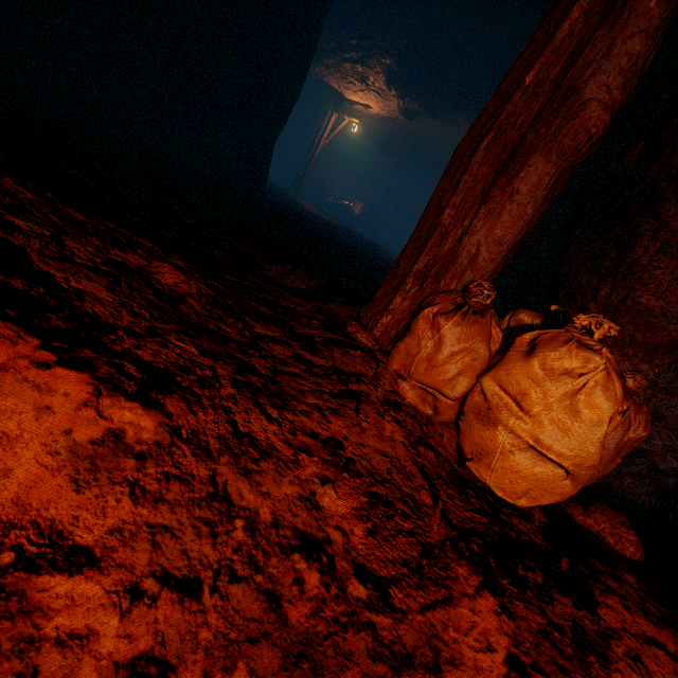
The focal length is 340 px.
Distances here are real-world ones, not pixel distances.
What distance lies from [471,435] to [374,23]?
11927 millimetres

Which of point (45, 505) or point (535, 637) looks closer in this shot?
point (45, 505)

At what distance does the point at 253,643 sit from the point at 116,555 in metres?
0.27

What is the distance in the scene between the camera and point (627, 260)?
6.70ft

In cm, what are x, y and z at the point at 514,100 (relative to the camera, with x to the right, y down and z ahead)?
(77, -105, 148)

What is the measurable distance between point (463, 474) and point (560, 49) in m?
1.81

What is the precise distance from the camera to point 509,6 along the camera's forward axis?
640 centimetres

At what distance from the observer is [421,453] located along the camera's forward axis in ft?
4.19

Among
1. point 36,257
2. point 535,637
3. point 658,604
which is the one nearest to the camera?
point 535,637

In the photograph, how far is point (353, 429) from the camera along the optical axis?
119cm

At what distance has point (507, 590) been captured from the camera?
0.91 meters

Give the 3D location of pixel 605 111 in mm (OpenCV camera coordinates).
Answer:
(1114, -950, 1417)

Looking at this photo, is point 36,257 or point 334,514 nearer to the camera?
point 334,514

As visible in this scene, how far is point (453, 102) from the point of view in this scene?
10.2 meters

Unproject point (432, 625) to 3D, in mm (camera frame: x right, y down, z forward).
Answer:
(210, 643, 760)

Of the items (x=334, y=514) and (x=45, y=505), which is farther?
(x=334, y=514)

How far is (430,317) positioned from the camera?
146 cm

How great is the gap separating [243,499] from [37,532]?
343 mm

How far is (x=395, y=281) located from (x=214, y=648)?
161 centimetres

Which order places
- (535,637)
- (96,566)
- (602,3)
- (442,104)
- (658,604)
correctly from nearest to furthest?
(96,566), (535,637), (658,604), (602,3), (442,104)

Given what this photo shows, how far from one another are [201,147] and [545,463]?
250 inches

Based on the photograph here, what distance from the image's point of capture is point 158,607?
0.53 metres

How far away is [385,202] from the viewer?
90.4ft
